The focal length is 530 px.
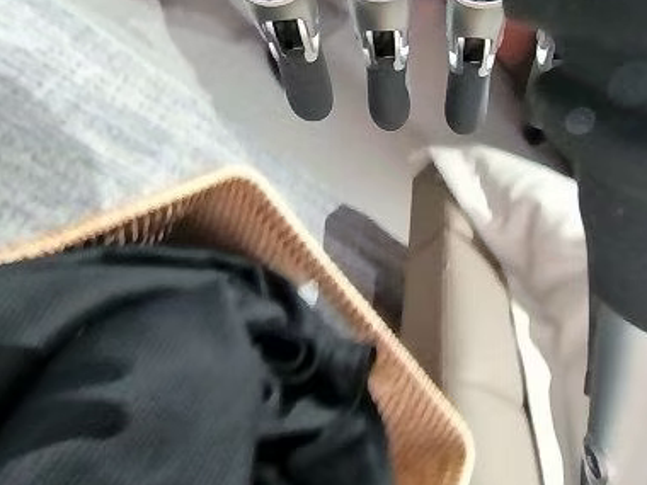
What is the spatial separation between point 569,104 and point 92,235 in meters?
0.325

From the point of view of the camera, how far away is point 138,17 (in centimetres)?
86.1

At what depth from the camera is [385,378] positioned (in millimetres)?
408

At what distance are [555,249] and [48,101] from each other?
2.002ft

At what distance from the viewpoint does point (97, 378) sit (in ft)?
0.610

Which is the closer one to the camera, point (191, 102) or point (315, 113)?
point (315, 113)

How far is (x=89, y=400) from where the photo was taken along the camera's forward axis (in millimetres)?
178

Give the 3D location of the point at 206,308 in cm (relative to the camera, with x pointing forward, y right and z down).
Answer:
(24.1, -4.8, 2.8)

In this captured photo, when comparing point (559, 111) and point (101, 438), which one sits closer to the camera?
point (559, 111)

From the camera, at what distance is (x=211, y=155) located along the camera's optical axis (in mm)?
778

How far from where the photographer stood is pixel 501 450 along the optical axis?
0.450 metres

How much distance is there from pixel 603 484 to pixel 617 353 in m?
0.054

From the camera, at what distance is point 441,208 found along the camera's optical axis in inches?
26.39

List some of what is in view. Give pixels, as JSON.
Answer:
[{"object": "black garment", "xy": [84, 390]}]

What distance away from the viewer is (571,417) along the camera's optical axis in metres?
0.454

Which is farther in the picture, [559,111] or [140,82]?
[140,82]

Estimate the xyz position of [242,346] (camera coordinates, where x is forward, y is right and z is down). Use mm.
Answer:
(242, -33, 45)

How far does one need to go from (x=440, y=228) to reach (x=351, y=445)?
1.336ft
